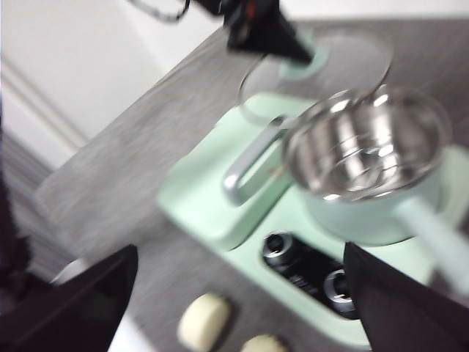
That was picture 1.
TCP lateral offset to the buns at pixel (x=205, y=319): 41 mm to the left.
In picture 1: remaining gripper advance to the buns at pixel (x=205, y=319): 194 mm.
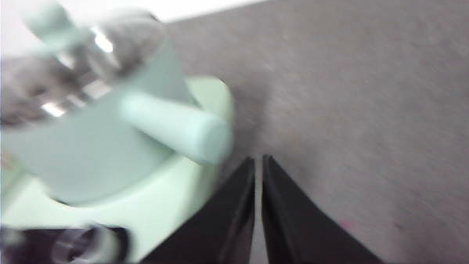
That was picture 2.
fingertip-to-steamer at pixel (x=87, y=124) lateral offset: 119 mm to the left.
